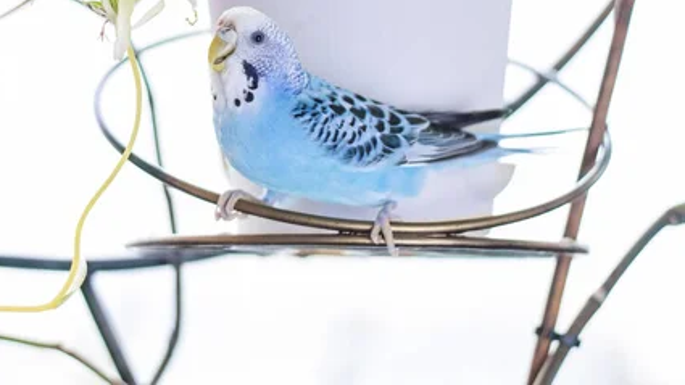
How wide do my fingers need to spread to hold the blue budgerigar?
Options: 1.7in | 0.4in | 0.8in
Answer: 1.7in
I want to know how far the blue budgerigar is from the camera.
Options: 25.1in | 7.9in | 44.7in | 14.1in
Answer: 25.1in
